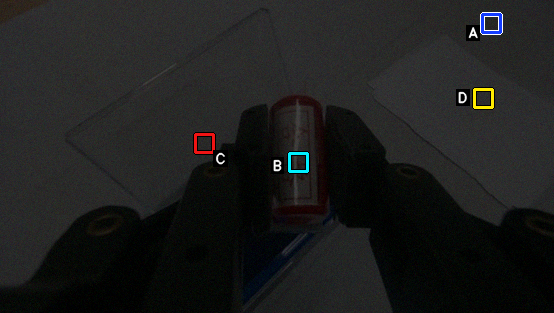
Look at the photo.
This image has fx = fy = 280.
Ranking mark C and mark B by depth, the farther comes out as mark C.
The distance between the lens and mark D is 0.26 meters.
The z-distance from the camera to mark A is 0.29 meters.
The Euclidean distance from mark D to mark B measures 0.24 meters.
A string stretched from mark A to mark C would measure 0.32 meters.
